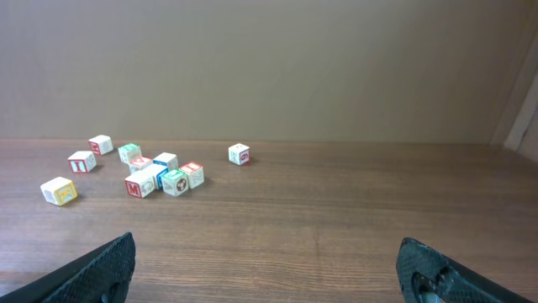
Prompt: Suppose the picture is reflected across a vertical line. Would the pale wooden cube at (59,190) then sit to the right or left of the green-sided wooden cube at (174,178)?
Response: right

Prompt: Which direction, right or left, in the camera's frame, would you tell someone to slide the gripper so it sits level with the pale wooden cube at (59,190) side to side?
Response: left

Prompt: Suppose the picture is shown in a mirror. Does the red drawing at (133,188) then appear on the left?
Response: no

